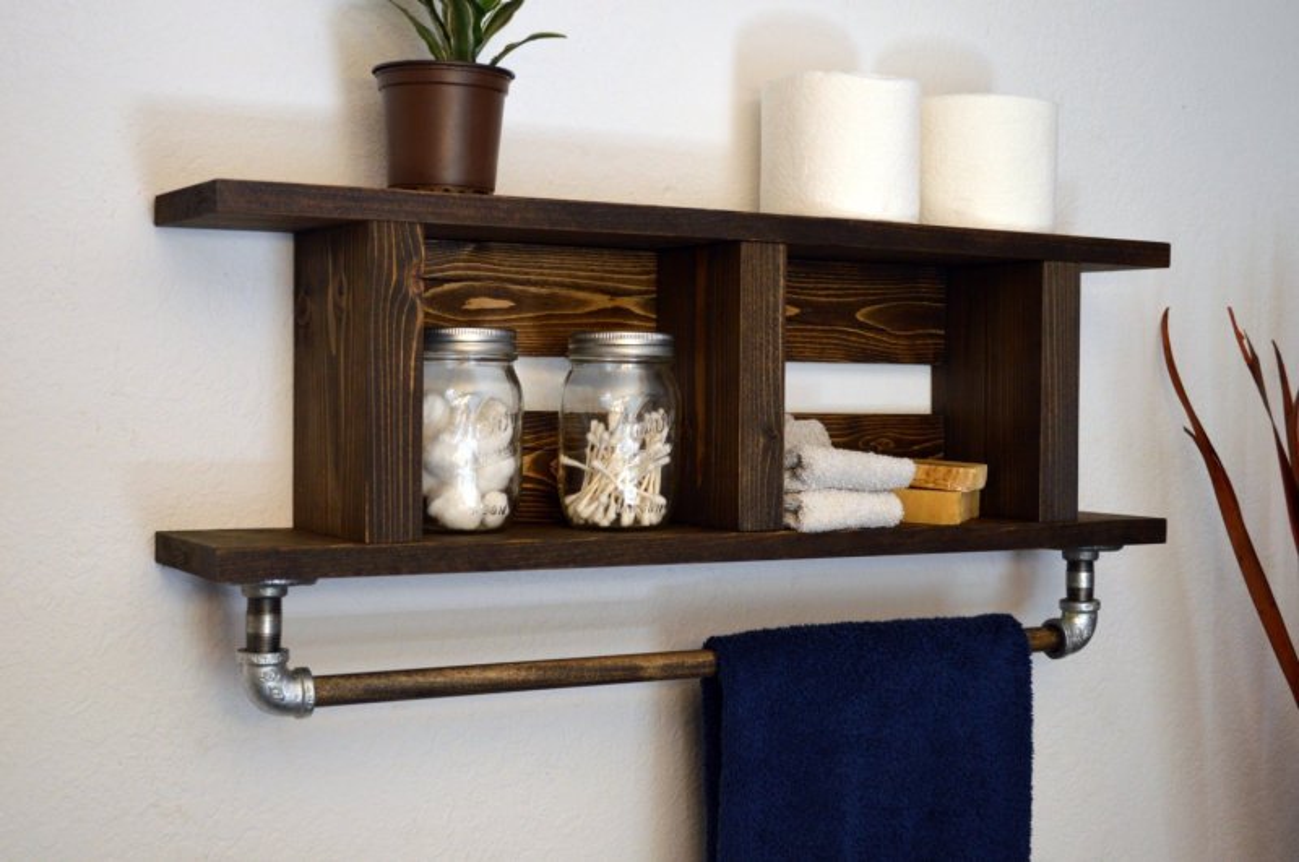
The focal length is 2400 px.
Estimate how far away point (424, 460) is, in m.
1.535
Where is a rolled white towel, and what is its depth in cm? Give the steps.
Location: (845, 469)
Opposite edges: (786, 468), (914, 473)
Span in pixels = sqrt((914 - 786)^2 + (473 - 468)^2) = 128 px
Actual span ≈ 8.8 cm
Distance from the camera = focal length * actual span / span in pixels = 2400 * 8.8 / 128 = 165.0 cm
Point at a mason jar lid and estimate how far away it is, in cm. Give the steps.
Location: (621, 346)
Opposite edges: (569, 346), (671, 348)
Span in pixels = sqrt((671 - 569)^2 + (348 - 346)^2) = 102 px
Actual span ≈ 6.8 cm
Distance from the camera = focal length * actual span / span in pixels = 2400 * 6.8 / 102 = 160.0 cm
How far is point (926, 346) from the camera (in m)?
1.809
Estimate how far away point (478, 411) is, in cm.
154.2
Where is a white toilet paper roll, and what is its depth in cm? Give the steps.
Location: (841, 146)
Opposite edges: (762, 137), (918, 156)
Span in pixels = sqrt((918 - 762)^2 + (156 - 137)^2) = 157 px
Actual span ≈ 10.8 cm
Distance from the camera = focal length * actual span / span in pixels = 2400 * 10.8 / 157 = 165.1 cm
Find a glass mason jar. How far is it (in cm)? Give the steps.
Location: (471, 427)
Opposite edges: (470, 328), (471, 530)
Span in pixels = sqrt((471 - 470)^2 + (530 - 328)^2) = 202 px
Actual span ≈ 12.9 cm
Distance from the camera = focal length * actual span / span in pixels = 2400 * 12.9 / 202 = 153.3 cm
